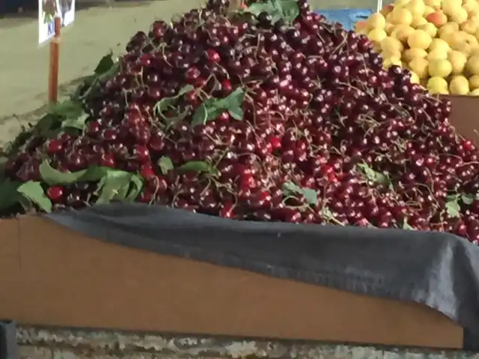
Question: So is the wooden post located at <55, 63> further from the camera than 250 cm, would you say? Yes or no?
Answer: no

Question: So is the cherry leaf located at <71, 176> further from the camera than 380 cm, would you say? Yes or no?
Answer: no

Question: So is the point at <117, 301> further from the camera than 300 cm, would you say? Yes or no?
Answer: no

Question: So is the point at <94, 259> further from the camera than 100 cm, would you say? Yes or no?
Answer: yes

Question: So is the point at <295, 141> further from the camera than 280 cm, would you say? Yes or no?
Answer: no

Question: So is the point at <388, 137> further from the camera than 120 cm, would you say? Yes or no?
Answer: yes

